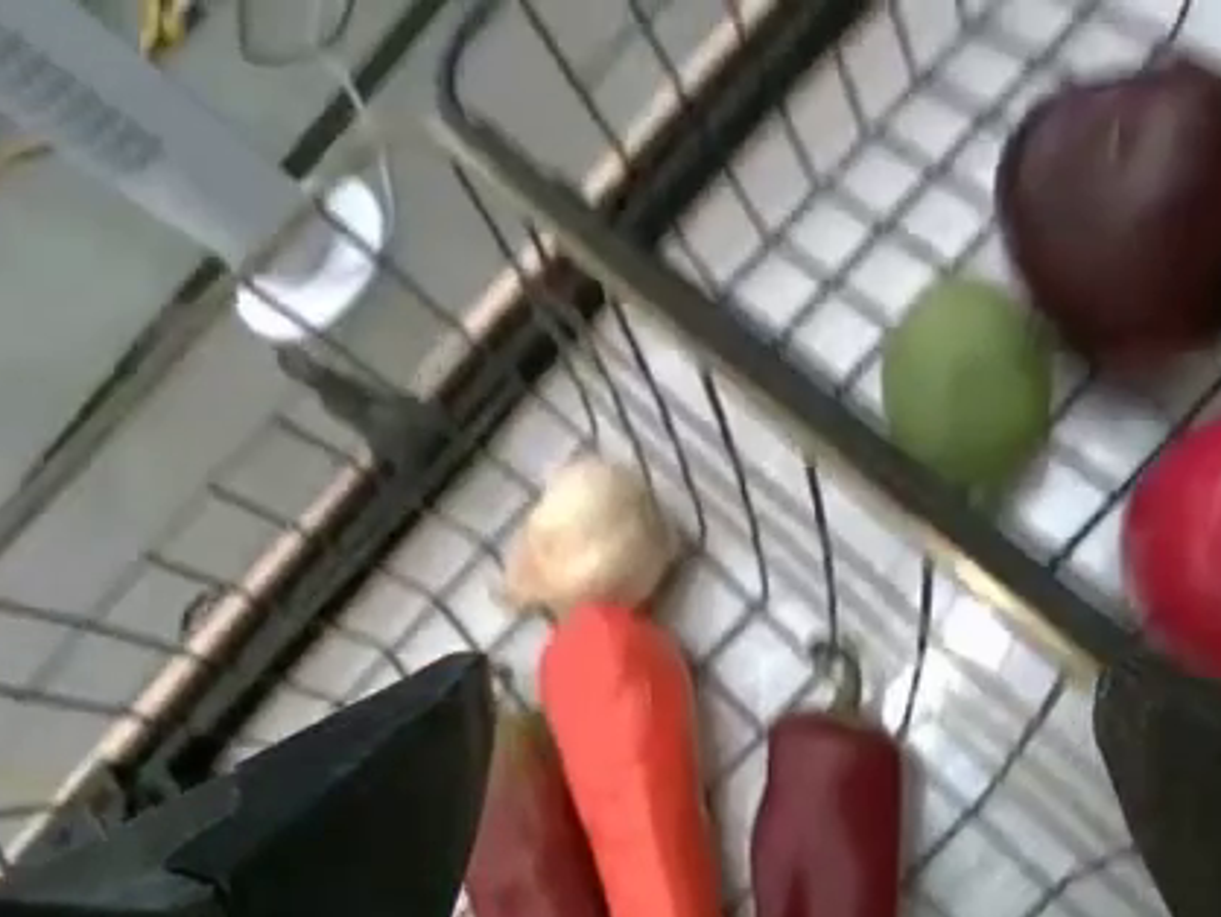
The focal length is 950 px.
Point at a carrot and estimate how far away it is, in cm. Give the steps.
Position in the image: (617, 681)
Endpoints: (587, 839), (709, 819)
Size in pixels = √((709 − 587)² + (839 − 819)²) = 124 px
Real size ≈ 3.3 cm
Depth = focal length × real size ÷ size in pixels = 950 × 3.3 ÷ 124 = 25.3 cm
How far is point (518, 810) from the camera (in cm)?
26.3
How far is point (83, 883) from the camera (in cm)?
5.9
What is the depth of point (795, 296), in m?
0.31
